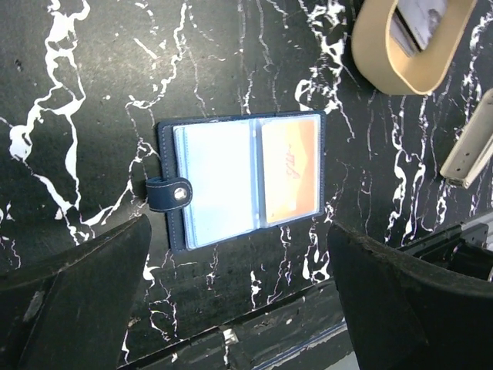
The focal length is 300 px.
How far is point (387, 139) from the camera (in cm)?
34.0
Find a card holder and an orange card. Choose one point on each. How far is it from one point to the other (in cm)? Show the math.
Card holder: pixel (233, 171), depth ~ 24.0 cm
Orange card: pixel (290, 138), depth ~ 26.0 cm
Difference across the image ~ 5.6 cm
Depth difference = 26.0 - 24.0 = 2.0 cm
Straight-line distance = sqrt(difference across the image**2 + depth difference**2) = sqrt(5.6**2 + 2.0**2) = 5.9 cm
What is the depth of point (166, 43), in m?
0.205
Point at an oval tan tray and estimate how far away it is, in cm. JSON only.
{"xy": [396, 73], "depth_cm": 26.0}
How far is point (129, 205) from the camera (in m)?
0.217
